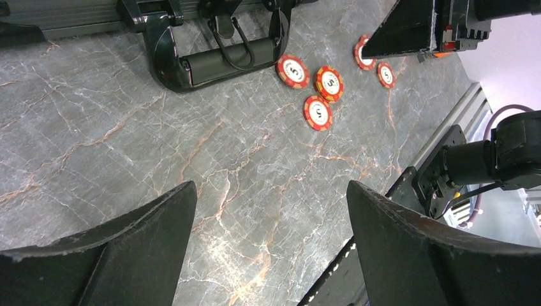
Query: Estimate how far the red-white chip at x=386, y=74 sits to the left or right of the gripper tips.
Result: Right 16.3cm.
Query: how far the red-and-white chip at x=318, y=114 from gripper fingers
Result: Approx. 17.2cm.
Query: How much does the wrist need to advance for the fingertips to be even with the top chip at x=291, y=70?
Result: Approx. 17.2cm.
Query: How far left or right of the fingertips is the top chip at x=291, y=70?
Result: Right 2.1cm.
Query: How far forward must the end effector still travel before its fingertips draw level with the red-white chip at x=386, y=74?
Result: Approx. 25.6cm.
